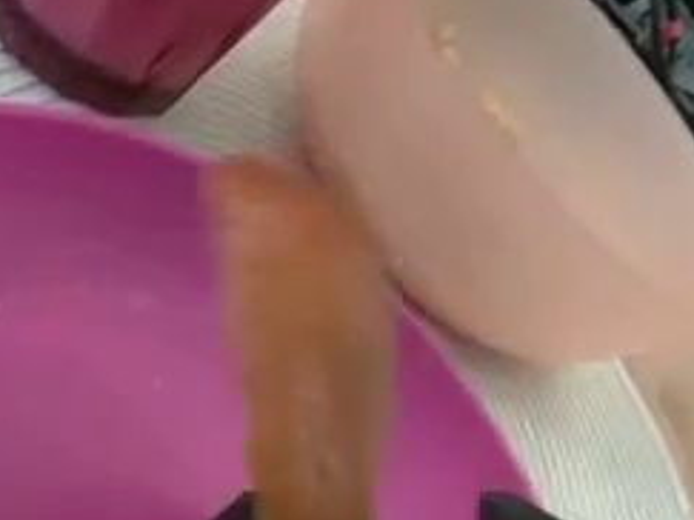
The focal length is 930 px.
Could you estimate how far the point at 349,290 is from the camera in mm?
95

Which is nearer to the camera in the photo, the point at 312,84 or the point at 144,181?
the point at 144,181

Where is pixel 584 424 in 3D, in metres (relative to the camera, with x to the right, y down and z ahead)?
(0.082, 0.058, 0.323)

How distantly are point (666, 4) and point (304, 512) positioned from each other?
0.622 meters

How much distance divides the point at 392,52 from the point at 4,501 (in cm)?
14.4

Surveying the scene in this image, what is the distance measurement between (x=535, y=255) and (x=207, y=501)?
108mm

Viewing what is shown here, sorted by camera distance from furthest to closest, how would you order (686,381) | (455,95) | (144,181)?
1. (686,381)
2. (455,95)
3. (144,181)

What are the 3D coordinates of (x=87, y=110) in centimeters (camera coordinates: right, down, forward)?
(-6.5, -3.7, 23.5)

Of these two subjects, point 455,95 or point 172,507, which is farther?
point 455,95

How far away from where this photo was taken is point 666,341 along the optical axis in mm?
274

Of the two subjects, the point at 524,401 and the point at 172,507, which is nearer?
the point at 172,507

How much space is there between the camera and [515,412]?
0.294 metres

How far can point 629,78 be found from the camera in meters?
0.367

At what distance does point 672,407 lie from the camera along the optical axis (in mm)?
392

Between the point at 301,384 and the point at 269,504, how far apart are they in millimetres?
12

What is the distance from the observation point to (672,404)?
394mm

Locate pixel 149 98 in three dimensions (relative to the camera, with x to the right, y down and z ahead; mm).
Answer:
(-51, -41, 240)

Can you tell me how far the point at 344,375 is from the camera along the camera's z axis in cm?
9.3

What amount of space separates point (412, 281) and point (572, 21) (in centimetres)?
15.3

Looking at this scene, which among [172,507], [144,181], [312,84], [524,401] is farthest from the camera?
[524,401]

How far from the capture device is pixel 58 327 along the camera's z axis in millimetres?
178

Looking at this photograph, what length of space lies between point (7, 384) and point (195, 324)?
4.8 cm

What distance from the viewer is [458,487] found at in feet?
0.710
